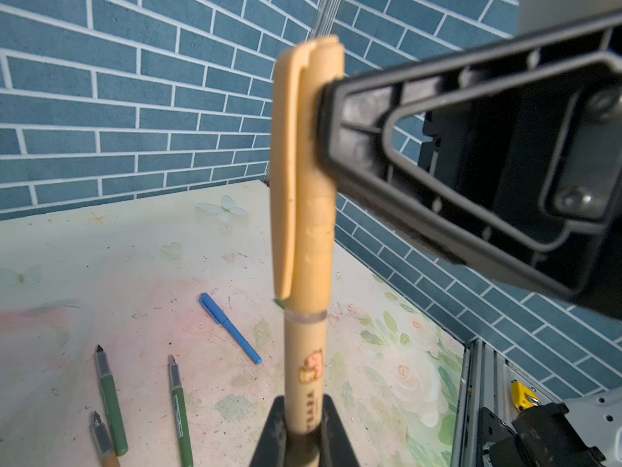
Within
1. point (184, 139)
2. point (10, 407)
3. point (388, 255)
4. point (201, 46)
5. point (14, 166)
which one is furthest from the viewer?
point (388, 255)

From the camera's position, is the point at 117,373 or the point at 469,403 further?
the point at 469,403

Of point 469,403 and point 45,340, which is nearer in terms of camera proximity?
point 45,340

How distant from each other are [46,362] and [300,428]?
354mm

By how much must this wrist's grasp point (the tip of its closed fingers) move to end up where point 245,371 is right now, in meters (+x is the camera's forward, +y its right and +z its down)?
(0.259, -0.088, 0.124)

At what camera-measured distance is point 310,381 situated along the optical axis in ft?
0.227

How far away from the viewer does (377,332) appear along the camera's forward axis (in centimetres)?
51.7

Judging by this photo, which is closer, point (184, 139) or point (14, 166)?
point (14, 166)

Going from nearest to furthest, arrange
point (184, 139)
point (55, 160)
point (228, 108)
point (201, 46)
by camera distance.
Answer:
point (55, 160)
point (201, 46)
point (184, 139)
point (228, 108)

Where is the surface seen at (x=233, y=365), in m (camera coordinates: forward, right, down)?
(0.350, -0.108, 0.172)

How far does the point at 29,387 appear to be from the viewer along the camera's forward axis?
0.805 feet

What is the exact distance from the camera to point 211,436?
10.96 inches

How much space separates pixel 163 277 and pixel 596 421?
60.3cm

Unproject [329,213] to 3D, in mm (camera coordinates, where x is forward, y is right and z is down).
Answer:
(61, 4, -4)

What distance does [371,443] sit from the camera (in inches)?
13.66

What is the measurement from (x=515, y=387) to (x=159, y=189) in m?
0.843

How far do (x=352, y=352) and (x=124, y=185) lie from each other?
51.1cm

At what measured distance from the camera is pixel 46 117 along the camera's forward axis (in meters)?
0.353

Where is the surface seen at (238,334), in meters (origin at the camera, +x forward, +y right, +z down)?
(0.378, -0.108, 0.142)

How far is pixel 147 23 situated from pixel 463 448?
30.48 inches

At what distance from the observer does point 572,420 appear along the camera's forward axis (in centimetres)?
32.5

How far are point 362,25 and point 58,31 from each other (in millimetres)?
561

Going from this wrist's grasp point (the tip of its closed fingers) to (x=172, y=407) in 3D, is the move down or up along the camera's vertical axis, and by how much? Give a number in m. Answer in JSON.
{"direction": "down", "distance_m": 0.131}

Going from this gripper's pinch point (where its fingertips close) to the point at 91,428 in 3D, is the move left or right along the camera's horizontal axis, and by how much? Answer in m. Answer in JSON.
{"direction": "left", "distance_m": 0.217}

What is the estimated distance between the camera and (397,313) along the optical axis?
1.939 ft

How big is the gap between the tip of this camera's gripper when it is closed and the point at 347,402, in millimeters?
342

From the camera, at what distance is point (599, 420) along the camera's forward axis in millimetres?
308
